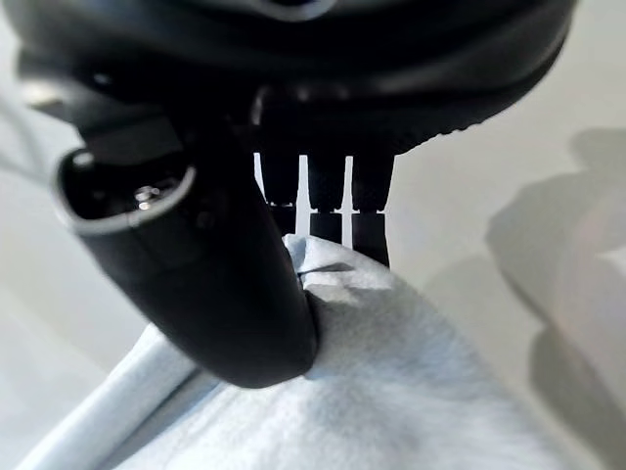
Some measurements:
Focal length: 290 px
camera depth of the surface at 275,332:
0.08 meters
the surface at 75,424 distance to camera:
0.11 meters
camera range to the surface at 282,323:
0.08 meters
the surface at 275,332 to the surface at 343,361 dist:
0.04 meters
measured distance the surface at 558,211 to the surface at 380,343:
0.16 meters
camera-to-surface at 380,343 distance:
0.10 meters
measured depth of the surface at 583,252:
0.17 meters
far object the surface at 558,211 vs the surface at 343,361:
The surface at 558,211
